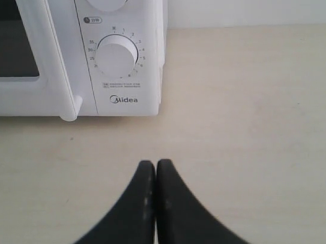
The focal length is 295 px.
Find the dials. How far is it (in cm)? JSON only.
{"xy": [115, 54], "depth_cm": 31.8}
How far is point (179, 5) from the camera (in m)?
0.64
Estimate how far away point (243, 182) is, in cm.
32.1
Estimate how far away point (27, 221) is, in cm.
29.8
